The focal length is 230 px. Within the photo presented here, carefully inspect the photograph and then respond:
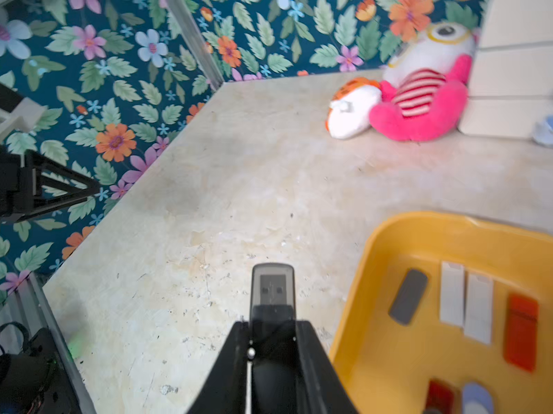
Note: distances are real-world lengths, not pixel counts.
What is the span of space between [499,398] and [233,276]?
0.281 metres

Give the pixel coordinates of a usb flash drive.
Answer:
(273, 290)

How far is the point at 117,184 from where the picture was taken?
622mm

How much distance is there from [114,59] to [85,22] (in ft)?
0.255

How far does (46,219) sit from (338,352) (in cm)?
68.5

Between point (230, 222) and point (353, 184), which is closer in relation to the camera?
point (353, 184)

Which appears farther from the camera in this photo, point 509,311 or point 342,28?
point 342,28

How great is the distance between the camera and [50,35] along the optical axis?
1.496 ft

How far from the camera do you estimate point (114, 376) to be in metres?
0.317

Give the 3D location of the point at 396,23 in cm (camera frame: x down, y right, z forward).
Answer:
(-33.1, 23.0, 45.5)

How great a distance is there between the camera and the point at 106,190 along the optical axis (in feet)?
1.978

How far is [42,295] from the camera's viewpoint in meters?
0.467

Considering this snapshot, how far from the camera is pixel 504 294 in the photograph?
0.228 metres

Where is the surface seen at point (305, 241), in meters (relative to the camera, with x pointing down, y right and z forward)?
(0.045, 0.040, 0.332)

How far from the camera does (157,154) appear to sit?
2.261 ft

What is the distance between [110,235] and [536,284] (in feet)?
2.205

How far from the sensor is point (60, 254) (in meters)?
0.557

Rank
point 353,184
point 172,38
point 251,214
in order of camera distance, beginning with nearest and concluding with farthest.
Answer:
point 353,184
point 251,214
point 172,38
